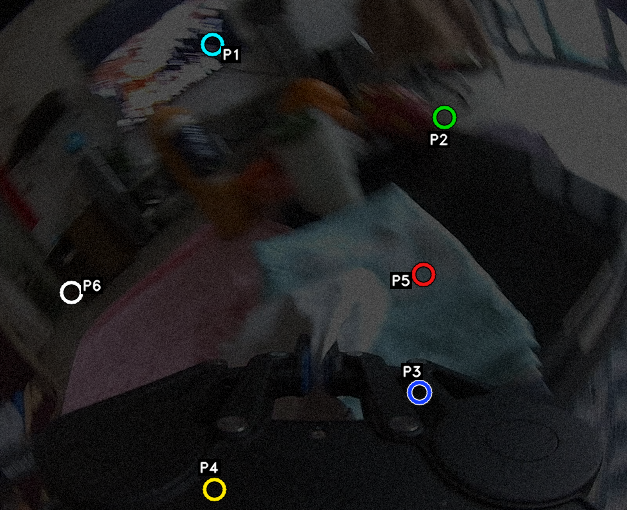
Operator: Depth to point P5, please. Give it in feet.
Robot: 0.7 ft
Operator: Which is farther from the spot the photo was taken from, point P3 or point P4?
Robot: Point P3
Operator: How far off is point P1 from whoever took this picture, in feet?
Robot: 5.3 ft
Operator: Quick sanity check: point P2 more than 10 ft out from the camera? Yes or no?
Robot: No
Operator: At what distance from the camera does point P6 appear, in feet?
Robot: 6.3 ft
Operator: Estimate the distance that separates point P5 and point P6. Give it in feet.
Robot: 9.5 ft
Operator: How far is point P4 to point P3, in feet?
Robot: 0.2 ft
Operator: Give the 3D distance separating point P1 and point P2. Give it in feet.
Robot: 5.7 ft
